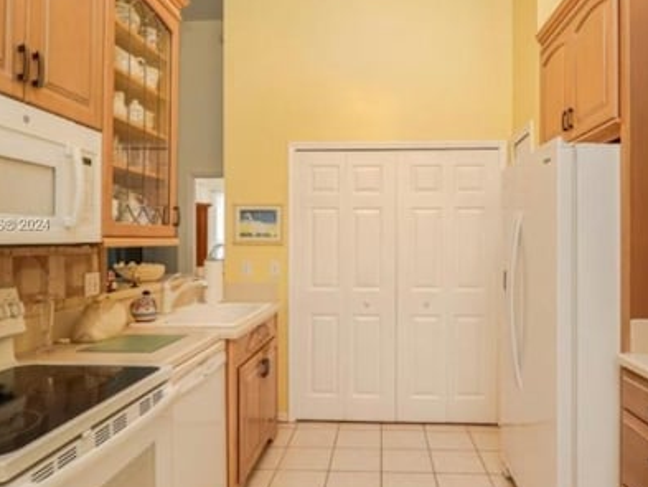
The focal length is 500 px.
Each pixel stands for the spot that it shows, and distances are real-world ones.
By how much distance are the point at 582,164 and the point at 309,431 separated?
262 cm

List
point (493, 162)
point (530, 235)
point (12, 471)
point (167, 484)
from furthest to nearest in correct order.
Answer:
point (493, 162) → point (530, 235) → point (167, 484) → point (12, 471)

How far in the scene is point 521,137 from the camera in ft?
10.6

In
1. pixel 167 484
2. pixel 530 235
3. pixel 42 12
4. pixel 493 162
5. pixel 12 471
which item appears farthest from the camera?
pixel 493 162

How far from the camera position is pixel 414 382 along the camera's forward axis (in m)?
3.66

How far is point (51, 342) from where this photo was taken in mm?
2197

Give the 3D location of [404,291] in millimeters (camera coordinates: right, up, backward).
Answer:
(605, -350, -3645)

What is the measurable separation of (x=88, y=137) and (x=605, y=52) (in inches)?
78.7

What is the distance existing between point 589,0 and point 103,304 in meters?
2.55

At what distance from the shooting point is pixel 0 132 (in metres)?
1.39

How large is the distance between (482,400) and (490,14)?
2.82 metres

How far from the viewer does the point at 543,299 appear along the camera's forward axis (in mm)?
2027

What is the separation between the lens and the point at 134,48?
2.21 meters

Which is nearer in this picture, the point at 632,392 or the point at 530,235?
the point at 632,392

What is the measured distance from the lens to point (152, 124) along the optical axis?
2.39 m

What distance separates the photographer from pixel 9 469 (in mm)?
1083

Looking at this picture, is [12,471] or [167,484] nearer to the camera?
[12,471]

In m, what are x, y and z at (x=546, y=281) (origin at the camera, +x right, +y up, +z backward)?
(0.92, -0.16, -1.99)

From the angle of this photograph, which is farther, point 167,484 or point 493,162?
point 493,162

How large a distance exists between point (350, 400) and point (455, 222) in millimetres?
1532

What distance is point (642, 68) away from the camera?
180 centimetres

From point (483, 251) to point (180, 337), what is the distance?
2.22 meters

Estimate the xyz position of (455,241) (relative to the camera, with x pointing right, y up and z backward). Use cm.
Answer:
(97, 1, -357)
